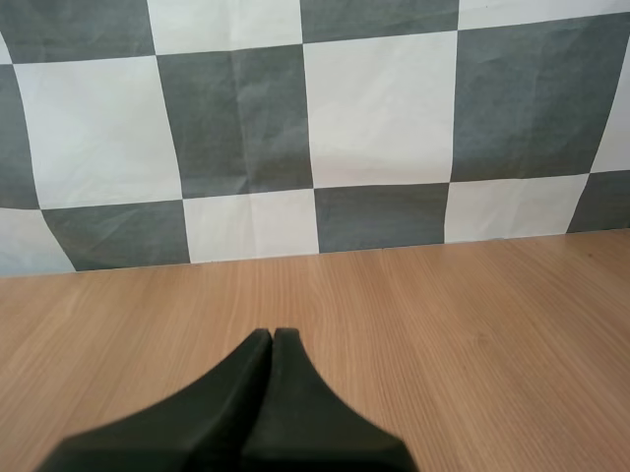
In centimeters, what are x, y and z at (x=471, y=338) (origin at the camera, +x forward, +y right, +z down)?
(33.0, 13.3, 8.6)

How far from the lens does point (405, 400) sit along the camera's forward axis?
0.908ft

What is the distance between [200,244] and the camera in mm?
463

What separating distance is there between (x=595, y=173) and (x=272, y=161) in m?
0.37

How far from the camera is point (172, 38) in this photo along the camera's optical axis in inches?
15.51

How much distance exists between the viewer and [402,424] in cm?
26.0

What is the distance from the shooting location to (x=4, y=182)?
433 mm

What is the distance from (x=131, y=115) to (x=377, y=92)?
0.888 ft

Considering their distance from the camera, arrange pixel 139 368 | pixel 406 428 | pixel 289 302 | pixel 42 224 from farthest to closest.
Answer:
pixel 42 224
pixel 289 302
pixel 139 368
pixel 406 428

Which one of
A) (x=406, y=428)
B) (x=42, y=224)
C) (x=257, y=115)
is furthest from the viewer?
(x=42, y=224)

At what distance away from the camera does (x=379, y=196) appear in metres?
0.45

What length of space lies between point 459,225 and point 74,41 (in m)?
0.47

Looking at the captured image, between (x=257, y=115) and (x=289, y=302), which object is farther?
(x=257, y=115)

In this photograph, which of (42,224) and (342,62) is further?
(42,224)

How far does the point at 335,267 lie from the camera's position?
440 mm

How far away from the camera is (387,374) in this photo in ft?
0.98

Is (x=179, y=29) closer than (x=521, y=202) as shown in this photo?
Yes

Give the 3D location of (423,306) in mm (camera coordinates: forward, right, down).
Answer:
(371, 104, 65)

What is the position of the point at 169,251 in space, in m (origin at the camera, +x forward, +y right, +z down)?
(0.462, -0.179, 0.014)

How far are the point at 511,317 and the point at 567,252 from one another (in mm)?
157

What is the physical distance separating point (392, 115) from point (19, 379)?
1.392 feet

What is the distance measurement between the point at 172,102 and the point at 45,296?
25.4 cm

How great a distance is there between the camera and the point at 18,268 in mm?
485
